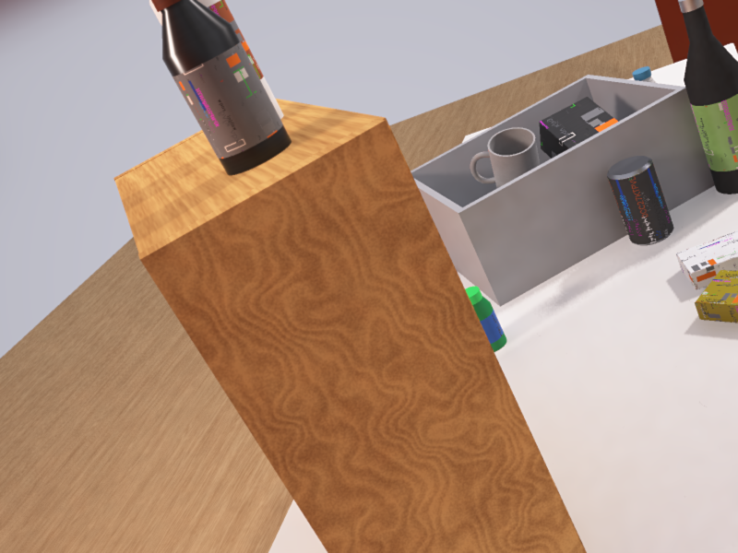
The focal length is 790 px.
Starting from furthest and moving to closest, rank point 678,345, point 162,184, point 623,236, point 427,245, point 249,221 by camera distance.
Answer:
point 623,236 > point 678,345 > point 162,184 > point 427,245 > point 249,221

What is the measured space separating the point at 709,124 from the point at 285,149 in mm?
806

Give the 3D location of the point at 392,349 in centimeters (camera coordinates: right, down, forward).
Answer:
(1.8, 5.5, 59.3)

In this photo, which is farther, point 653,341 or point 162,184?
point 653,341

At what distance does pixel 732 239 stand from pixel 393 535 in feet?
2.218

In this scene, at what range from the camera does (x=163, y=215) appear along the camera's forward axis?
601 millimetres

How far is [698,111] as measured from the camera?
1171 millimetres

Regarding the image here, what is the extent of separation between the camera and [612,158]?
3.937ft

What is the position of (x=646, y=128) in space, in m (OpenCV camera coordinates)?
(0.419, -0.224, 1.199)

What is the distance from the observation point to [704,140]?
1197 mm

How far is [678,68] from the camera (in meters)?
1.803

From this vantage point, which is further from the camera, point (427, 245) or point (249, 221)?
point (427, 245)

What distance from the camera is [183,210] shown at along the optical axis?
0.585 metres

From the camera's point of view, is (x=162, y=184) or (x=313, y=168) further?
(x=162, y=184)

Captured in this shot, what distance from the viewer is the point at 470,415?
0.631 m

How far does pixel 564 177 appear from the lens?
46.84 inches

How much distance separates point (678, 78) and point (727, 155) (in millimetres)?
639

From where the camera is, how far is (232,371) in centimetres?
55.4

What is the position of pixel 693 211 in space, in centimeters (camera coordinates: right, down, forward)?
(49.9, -10.0, 121.9)

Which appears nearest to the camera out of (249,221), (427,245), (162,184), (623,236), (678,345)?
(249,221)

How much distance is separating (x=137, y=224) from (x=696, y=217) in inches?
35.25

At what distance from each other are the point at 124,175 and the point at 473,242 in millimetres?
534

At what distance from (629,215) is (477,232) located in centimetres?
22.6
